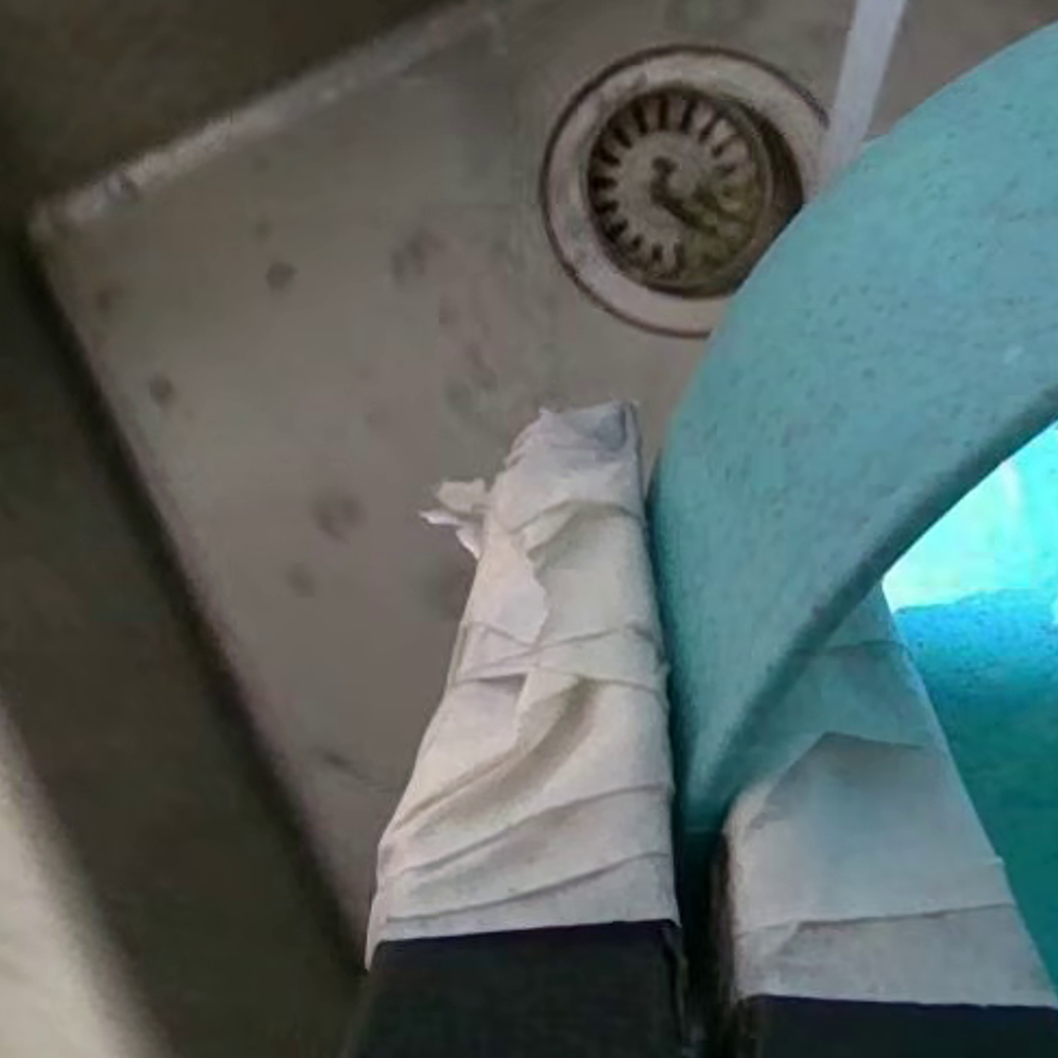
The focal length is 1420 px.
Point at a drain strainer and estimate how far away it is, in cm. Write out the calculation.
Pixel: (687, 133)
Edge pixels: (587, 291), (752, 62)
Size in pixels = sqrt((752 - 587)^2 + (291 - 62)^2) = 282 px
Physical size: about 11.5 cm
Depth = focal length * physical size / size in pixels = 1420 * 11.5 / 282 = 57.9 cm
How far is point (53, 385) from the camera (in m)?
0.49
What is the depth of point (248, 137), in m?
0.55
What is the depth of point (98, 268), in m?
0.54
